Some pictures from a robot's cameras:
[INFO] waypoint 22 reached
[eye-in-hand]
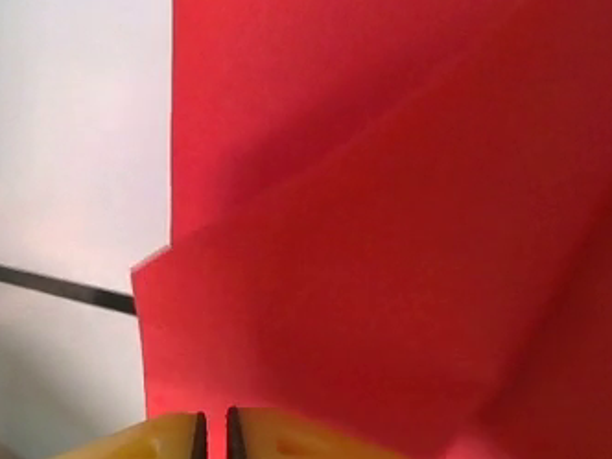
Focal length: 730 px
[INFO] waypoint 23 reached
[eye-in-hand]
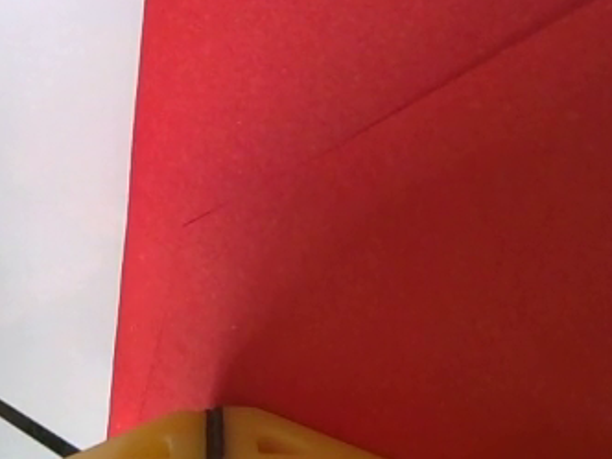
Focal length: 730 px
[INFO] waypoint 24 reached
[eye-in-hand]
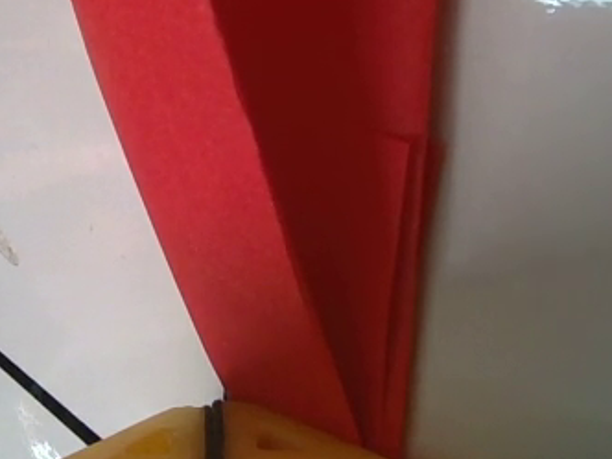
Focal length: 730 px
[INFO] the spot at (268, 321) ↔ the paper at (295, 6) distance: 3.4 centimetres
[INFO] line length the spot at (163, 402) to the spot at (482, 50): 7.1 centimetres
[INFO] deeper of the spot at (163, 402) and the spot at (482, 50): the spot at (163, 402)
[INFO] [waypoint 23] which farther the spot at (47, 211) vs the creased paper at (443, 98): the spot at (47, 211)
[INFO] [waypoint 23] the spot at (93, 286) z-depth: 10.6 centimetres
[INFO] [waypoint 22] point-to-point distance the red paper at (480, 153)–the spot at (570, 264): 1.3 centimetres
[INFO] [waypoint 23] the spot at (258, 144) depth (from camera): 7.9 centimetres
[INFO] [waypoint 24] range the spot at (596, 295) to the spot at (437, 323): 1.5 centimetres
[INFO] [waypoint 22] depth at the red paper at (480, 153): 6.9 centimetres
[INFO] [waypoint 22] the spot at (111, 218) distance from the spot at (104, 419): 4.3 centimetres
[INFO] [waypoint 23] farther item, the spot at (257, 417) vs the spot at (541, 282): the spot at (257, 417)
